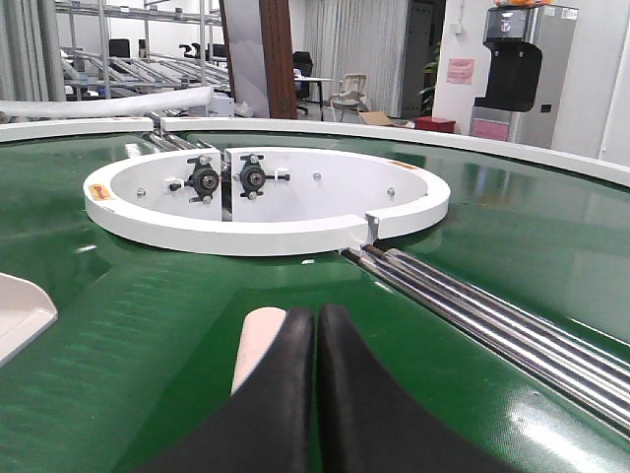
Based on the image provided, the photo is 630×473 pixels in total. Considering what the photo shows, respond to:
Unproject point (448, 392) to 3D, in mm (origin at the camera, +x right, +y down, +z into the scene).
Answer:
(110, 141, 400)

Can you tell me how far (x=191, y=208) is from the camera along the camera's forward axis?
1.067m

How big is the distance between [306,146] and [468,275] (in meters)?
0.927

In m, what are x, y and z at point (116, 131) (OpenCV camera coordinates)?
(-0.592, -0.267, 1.465)

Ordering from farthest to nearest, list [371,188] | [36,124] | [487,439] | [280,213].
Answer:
[36,124] → [280,213] → [371,188] → [487,439]

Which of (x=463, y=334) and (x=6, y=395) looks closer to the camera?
(x=6, y=395)

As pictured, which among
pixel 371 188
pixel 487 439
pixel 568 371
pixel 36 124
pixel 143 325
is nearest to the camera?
pixel 487 439

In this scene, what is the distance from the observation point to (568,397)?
0.401 metres

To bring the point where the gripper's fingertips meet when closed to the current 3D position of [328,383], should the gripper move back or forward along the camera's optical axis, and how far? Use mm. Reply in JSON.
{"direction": "back", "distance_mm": 27}

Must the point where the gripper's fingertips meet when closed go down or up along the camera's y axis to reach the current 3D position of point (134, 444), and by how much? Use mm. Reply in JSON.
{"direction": "down", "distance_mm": 122}

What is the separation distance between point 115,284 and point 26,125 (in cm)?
96.3

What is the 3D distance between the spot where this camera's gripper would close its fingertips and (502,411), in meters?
0.321

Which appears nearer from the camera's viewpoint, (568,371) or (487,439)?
(487,439)

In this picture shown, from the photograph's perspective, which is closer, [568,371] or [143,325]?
[568,371]

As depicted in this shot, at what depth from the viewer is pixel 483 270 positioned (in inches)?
25.51

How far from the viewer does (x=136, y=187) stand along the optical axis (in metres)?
0.931

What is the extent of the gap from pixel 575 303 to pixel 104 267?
0.557 m

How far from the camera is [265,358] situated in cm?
8.9

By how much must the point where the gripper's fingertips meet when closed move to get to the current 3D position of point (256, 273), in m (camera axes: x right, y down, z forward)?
(-0.071, 0.034, 0.471)

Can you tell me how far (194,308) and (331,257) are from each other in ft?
0.693

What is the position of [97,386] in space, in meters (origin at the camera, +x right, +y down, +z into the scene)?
(-0.170, 0.131, 0.386)

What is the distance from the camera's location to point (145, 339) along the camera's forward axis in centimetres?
45.0

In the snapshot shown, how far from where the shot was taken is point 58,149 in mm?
1215

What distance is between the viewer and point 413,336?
1.571 ft

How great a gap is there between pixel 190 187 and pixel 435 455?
1.041 m

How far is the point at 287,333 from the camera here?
4.20 inches

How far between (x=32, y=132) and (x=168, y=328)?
42.28 inches
